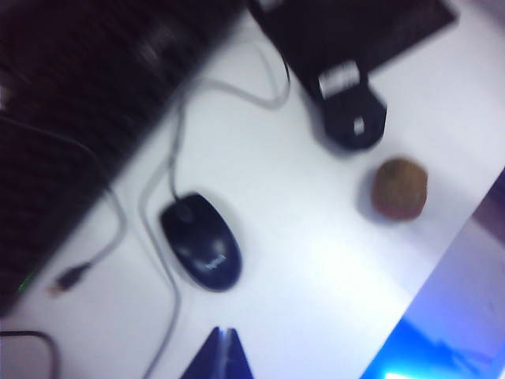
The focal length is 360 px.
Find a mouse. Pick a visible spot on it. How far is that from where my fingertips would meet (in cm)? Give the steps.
Where the fingertips would meet: pixel (224, 334), depth: about 9.5 cm
Mouse: pixel (200, 238), depth: about 36.3 cm
Ahead = object depth - fingertip depth = 36.3 - 9.5 = 26.8 cm
Right of the fingertips: about -5.0 cm
Down from the fingertips: about 1.1 cm
Straight-line distance = sqrt(ahead^2 + right^2 + down^2) = sqrt(26.8^2 + (-5.0)^2 + 1.1^2) = 27.3 cm
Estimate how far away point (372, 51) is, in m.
0.479
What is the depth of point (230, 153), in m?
0.426
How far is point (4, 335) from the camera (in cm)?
35.5
